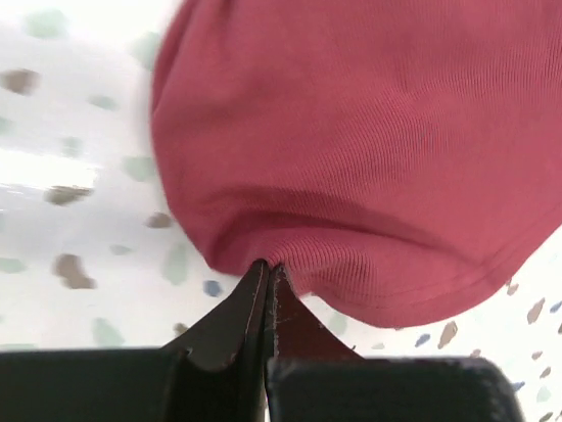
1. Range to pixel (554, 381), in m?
Around 0.304 m.
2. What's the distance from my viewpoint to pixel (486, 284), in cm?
It's roughly 24.0 cm from the lens.
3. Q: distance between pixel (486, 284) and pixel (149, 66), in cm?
It's about 22.1 cm.
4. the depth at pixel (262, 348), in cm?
It's 7.8 cm away.
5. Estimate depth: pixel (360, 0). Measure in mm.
About 165 mm.
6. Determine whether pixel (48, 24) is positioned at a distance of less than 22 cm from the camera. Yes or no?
Yes
